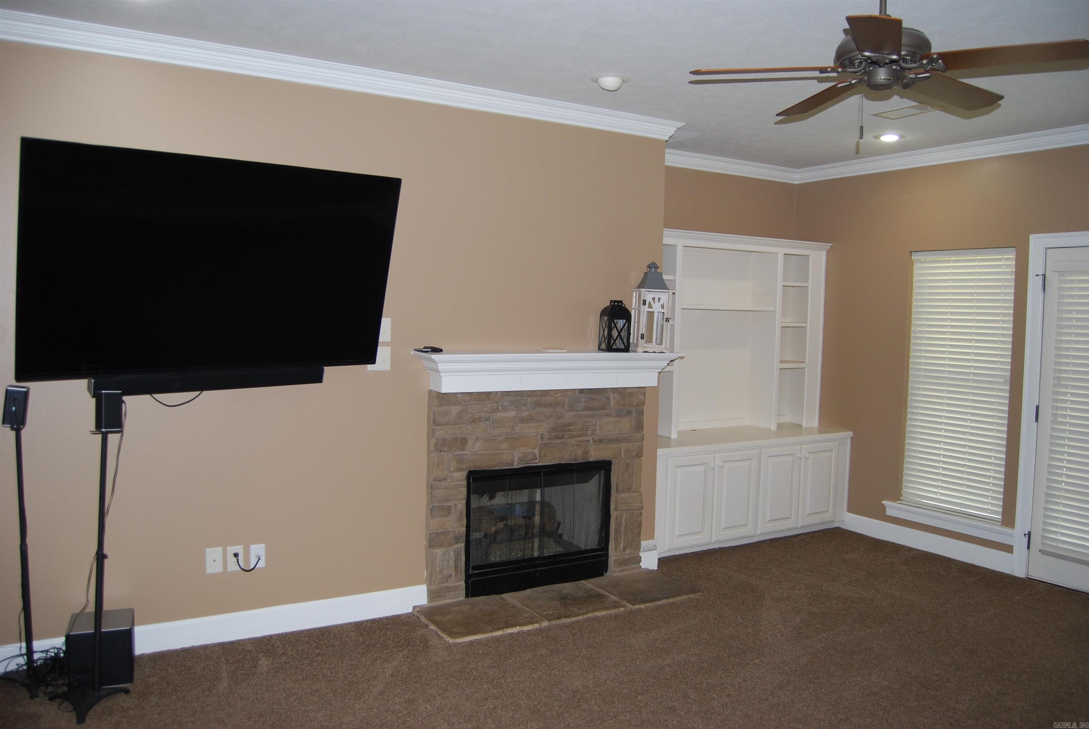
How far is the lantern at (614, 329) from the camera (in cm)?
471.5
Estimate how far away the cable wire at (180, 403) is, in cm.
353.0
